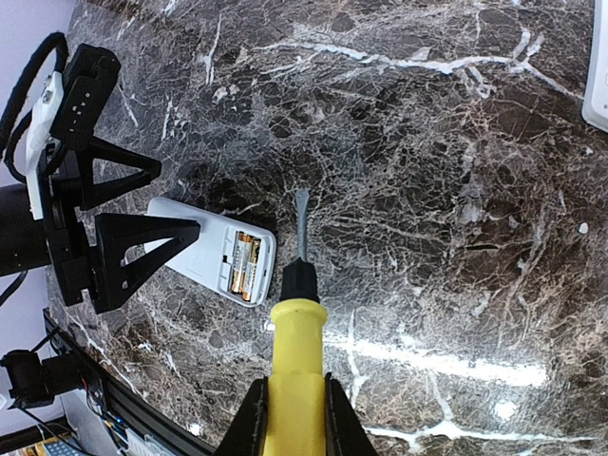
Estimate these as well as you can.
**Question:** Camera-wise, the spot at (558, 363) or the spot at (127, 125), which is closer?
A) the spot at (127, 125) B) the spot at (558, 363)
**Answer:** B)

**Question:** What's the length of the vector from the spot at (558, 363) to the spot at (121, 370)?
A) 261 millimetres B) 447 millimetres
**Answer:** B)

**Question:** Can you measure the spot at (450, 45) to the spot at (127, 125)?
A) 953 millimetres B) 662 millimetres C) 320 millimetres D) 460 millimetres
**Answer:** C)

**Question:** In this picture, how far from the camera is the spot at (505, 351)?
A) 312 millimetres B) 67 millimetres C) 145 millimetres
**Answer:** C)

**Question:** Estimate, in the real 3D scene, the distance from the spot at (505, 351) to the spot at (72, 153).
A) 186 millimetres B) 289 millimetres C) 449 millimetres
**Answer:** B)

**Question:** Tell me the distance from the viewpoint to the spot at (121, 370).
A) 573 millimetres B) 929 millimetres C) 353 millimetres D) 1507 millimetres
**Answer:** C)

